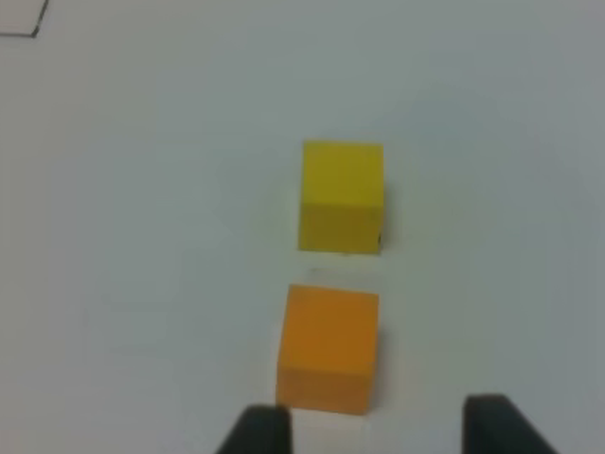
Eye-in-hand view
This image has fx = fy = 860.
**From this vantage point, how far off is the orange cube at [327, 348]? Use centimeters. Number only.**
36.3

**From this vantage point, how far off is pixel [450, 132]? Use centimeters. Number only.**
50.0

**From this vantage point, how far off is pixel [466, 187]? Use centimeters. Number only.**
47.5

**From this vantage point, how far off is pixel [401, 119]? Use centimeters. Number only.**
50.5

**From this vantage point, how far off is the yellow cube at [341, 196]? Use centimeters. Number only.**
41.4

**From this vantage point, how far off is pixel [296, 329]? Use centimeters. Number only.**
36.8

